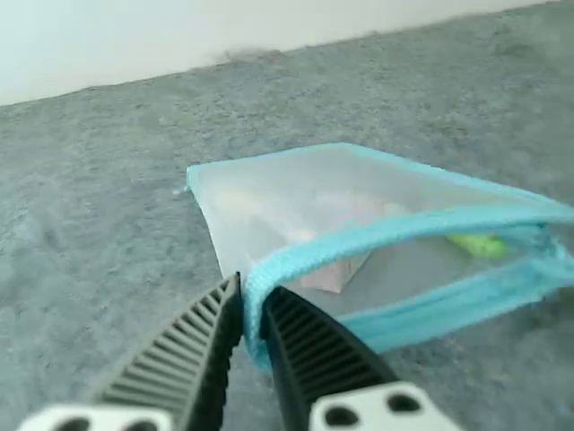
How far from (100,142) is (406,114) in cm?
26.8

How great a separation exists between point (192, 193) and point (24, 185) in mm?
141

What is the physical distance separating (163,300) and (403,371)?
14.0 cm

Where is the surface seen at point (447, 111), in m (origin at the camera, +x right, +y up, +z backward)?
(0.137, 0.089, -0.346)

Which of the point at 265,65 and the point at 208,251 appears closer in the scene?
the point at 208,251

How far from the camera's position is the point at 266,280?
0.115m

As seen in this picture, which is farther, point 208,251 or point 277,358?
point 208,251

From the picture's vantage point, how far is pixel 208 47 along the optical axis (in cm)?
43.0

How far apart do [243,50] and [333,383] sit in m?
0.418

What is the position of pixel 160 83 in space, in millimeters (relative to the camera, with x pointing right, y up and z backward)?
(-130, 139, -422)

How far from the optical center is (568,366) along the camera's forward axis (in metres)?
0.200

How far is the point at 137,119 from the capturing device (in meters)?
0.378

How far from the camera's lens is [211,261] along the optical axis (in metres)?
0.259

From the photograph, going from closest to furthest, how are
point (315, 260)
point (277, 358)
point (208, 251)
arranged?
point (277, 358), point (315, 260), point (208, 251)

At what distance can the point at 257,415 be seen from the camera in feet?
0.645

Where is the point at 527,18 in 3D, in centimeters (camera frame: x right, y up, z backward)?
(26.3, 21.6, -44.0)

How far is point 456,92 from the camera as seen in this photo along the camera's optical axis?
36.3cm

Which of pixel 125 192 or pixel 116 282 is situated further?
pixel 125 192

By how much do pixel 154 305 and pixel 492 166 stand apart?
0.253 metres

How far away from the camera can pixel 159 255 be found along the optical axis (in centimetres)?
26.6

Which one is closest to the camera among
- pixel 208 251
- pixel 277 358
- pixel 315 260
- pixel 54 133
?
pixel 277 358

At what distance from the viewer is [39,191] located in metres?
0.319

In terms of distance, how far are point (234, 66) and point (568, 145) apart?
31.3cm
